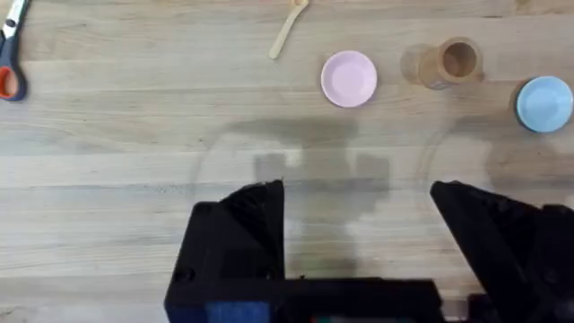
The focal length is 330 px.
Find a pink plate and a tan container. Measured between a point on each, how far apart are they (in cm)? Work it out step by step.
Pink plate: at (349, 78), depth: about 46.6 cm
Tan container: at (453, 61), depth: about 45.1 cm
Offset across the image: about 14.2 cm
Depth offset = 46.6 - 45.1 = 1.5 cm
Straight-line distance = sqrt(offset across the image^2 + depth offset^2) = sqrt(14.2^2 + 1.5^2) = 14.3 cm
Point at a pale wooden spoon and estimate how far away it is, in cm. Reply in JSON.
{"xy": [289, 26], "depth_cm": 46.7}
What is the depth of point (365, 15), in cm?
46.7
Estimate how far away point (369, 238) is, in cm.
48.9
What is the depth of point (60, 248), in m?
0.494
